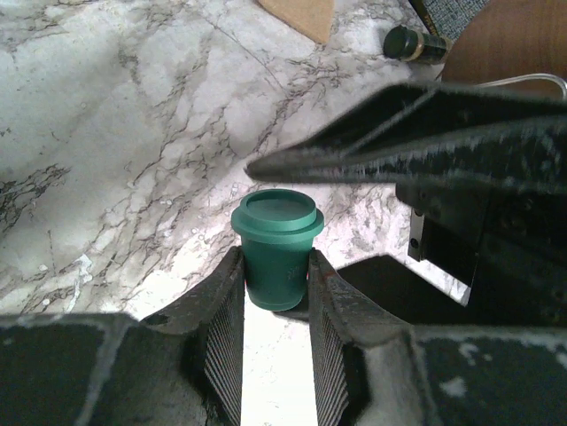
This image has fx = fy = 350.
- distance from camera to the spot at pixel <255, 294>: 0.141 metres.
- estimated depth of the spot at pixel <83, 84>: 0.284 metres.
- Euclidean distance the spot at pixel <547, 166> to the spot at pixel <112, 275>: 0.270 metres.
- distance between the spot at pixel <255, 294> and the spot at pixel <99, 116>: 0.231 metres.
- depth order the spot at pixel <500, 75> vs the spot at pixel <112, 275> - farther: The spot at pixel <500, 75>.
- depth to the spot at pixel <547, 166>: 0.097 metres.
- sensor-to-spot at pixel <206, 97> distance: 0.337 metres.
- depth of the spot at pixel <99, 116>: 0.285 metres.
